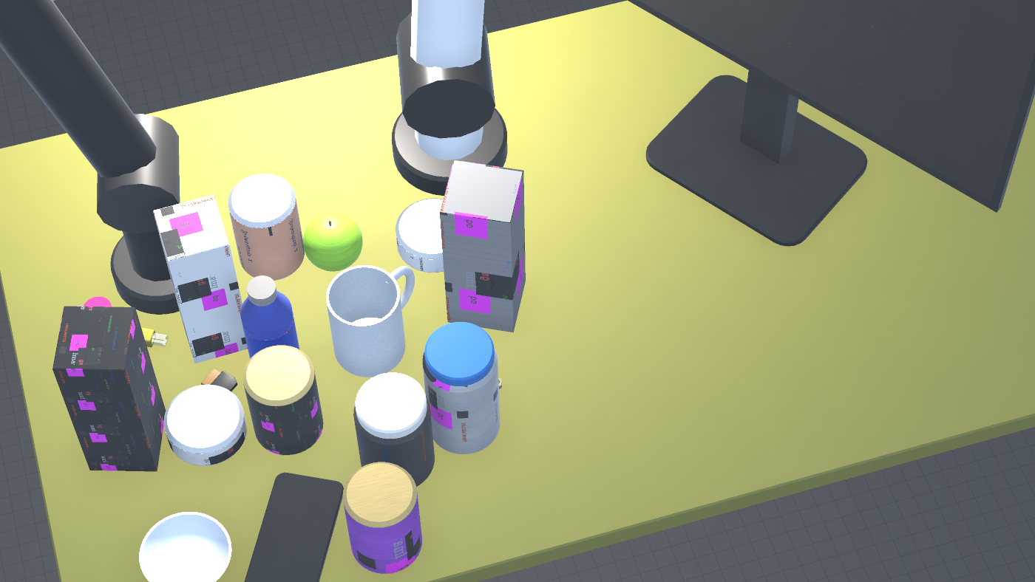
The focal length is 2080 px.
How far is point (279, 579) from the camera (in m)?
2.129
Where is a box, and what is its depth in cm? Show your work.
Pixel: (202, 277)
Edge pixels: (173, 287), (234, 271)
Size in pixels = sqrt((234 - 173)^2 + (287 - 271)^2) = 63 px
Physical size ≈ 6.5 cm
Distance from the camera = focal length * physical size / size in pixels = 2080 * 6.5 / 63 = 214.6 cm
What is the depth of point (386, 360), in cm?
225.9
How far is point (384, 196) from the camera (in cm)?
241.4
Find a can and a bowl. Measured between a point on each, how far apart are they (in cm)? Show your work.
Can: at (283, 399), depth ≈ 213.1 cm
Bowl: at (185, 549), depth ≈ 215.4 cm
Offset in the image plane ≈ 18.8 cm
Depth offset = 215.4 - 213.1 = 2.3 cm
Distance = sqrt(offset in the image plane^2 + depth offset^2) = sqrt(18.8^2 + 2.3^2) = 18.9 cm
